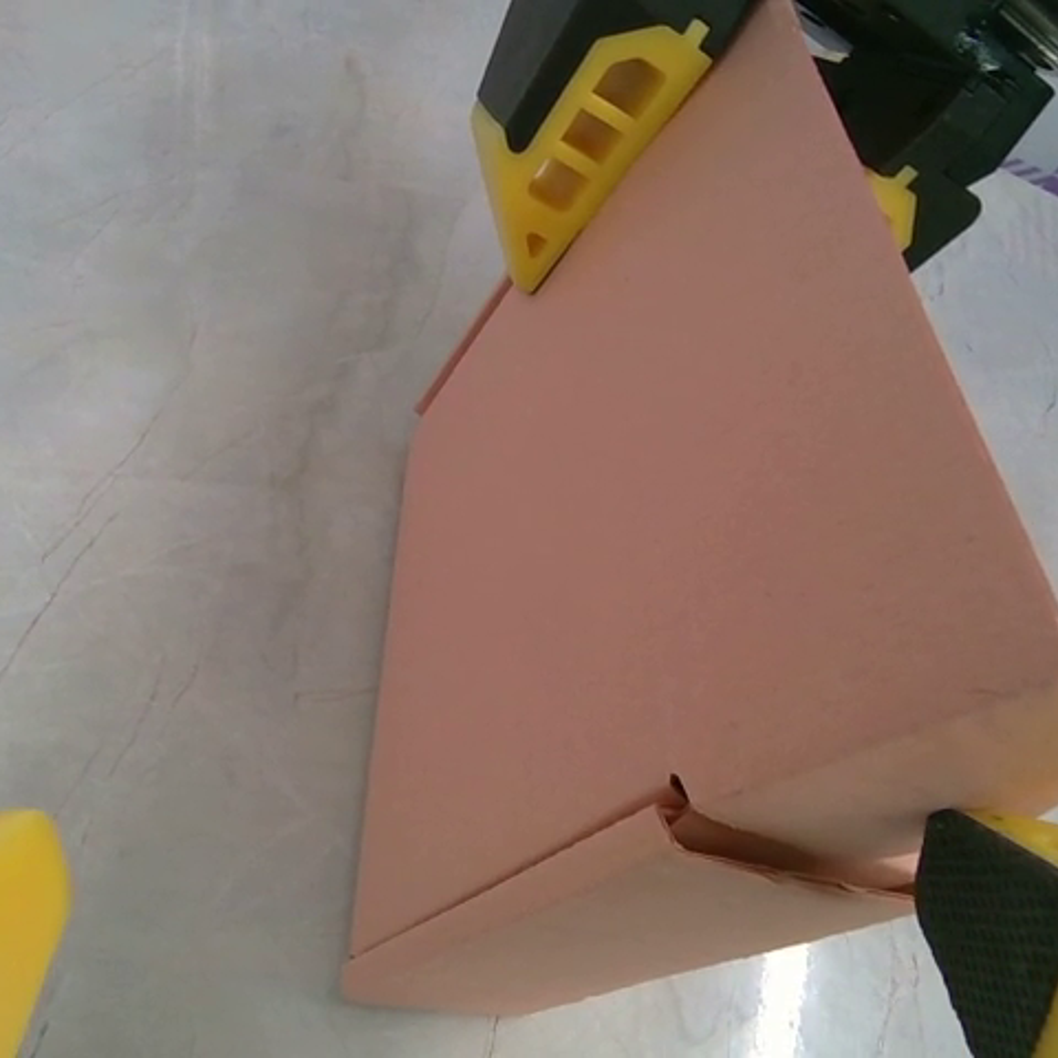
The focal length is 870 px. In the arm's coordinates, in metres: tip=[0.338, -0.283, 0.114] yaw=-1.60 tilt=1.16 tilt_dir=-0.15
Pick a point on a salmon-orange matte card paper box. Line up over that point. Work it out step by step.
Salmon-orange matte card paper box: at (726, 618)
Where the gripper would land: (381, 998)
Gap right in the picture ≈ 0.025 m
Gap up in the picture ≈ 0.026 m
Picture right, in the arm's axes = (cos(yaw), sin(yaw)) = (cos(-1.60), sin(-1.60)) = (-0.029, -1.000)
Picture up, in the arm's axes = (-sin(yaw), cos(yaw)) = (1.000, -0.029)
Move = gap right × picture right + gap up × picture up = 0.025 × (-0.029, -1.000) + 0.026 × (1.000, -0.029) = (0.025, -0.026) m
Goal = tip + move = (0.338, -0.283) + (0.025, -0.026) = (0.363, -0.309) m
Distance to move = √(0.025² + (-0.026)²) = 0.036 m
Lined up to begin with (within 0.02 m)? 0.036 ≥ 0.02, so no
